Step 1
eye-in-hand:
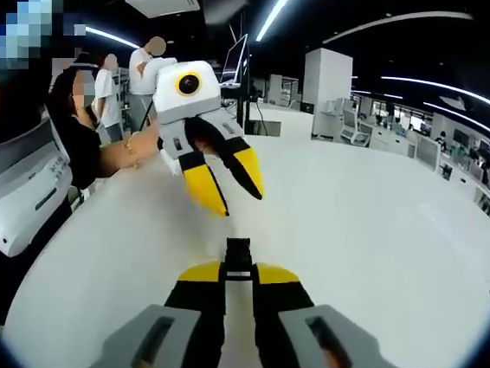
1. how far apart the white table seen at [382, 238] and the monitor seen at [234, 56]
The straight-line distance between the white table seen at [382, 238] and the monitor seen at [234, 56] is 0.93 m.
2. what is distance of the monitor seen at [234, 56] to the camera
Relative to the camera, the monitor seen at [234, 56] sits at a depth of 0.74 m.
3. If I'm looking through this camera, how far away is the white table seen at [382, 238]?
Judging by eye, the white table seen at [382, 238] is 0.18 m from the camera.
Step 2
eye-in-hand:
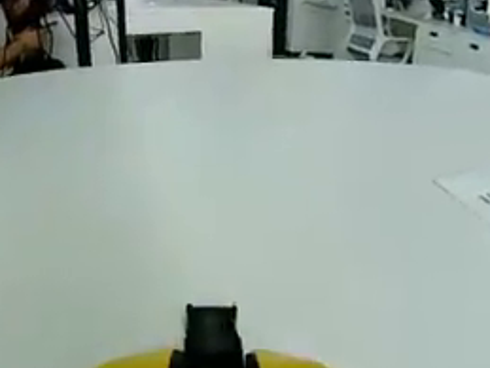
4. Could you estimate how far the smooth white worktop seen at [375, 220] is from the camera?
The smooth white worktop seen at [375, 220] has a depth from the camera of 0.23 m.
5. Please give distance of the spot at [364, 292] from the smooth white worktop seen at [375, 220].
The direct distance between the spot at [364, 292] and the smooth white worktop seen at [375, 220] works out to 0.07 m.
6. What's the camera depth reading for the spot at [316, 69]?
The spot at [316, 69] is at a depth of 0.62 m.
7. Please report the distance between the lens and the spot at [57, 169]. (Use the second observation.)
The distance from the camera to the spot at [57, 169] comes out to 0.27 m.
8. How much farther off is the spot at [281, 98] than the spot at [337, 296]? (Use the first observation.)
Along the viewing axis, the spot at [281, 98] lies beyond the spot at [337, 296] by 5.00 m.
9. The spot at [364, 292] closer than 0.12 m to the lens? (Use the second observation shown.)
no
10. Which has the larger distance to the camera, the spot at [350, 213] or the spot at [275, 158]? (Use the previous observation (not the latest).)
When the spot at [350, 213] and the spot at [275, 158] are compared by camera distance, the farther is the spot at [275, 158].
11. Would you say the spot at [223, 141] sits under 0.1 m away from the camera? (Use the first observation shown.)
no
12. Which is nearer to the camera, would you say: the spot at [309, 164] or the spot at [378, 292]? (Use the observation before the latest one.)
Looking at the spot at [309, 164] and the spot at [378, 292], what sits nearer the lens is the spot at [378, 292].
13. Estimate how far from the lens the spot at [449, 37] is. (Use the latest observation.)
The spot at [449, 37] lies at roughly 2.38 m from the camera.
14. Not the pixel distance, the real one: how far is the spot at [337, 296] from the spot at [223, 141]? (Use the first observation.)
A string stretched from the spot at [337, 296] to the spot at [223, 141] would measure 0.18 m.
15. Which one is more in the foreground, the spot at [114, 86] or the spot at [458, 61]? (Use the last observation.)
Between the spot at [114, 86] and the spot at [458, 61], the one closer to the camera is the spot at [114, 86].
